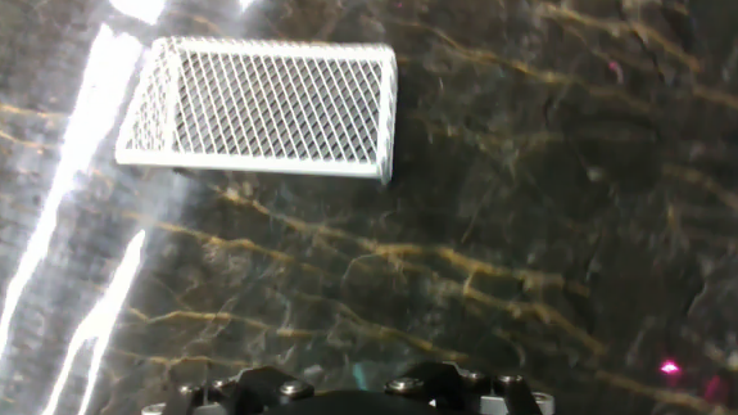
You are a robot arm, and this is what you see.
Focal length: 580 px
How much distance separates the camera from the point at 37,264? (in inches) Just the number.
11.7

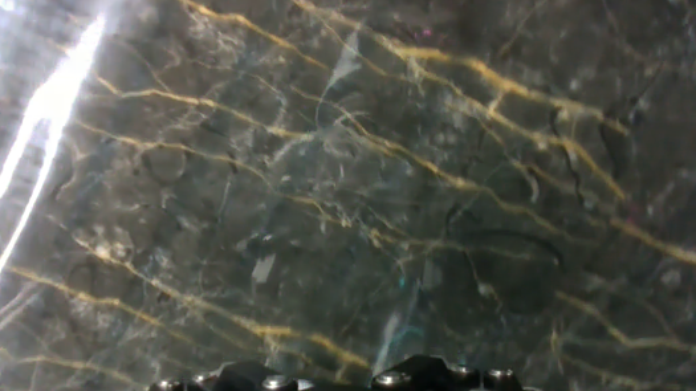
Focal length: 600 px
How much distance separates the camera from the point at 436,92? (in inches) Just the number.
10.0

